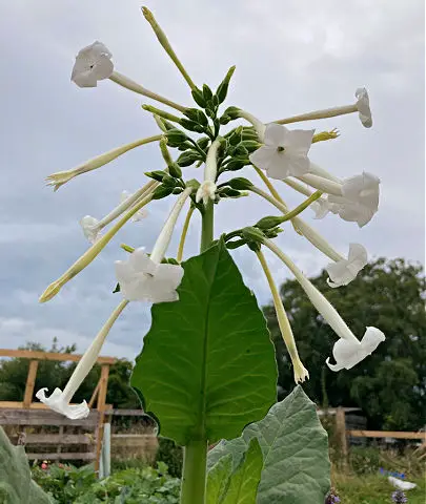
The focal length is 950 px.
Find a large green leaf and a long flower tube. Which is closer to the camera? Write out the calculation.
Large green leaf: at (207, 354), depth ≈ 52.6 cm
Long flower tube: at (284, 323), depth ≈ 63.6 cm
Depths: 52.6 < 63.6
Closer to the camera: large green leaf
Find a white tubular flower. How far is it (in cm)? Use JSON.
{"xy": [335, 320], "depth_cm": 61.1}
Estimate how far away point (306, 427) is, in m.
0.633
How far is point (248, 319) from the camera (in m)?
0.513
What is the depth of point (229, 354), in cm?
52.7
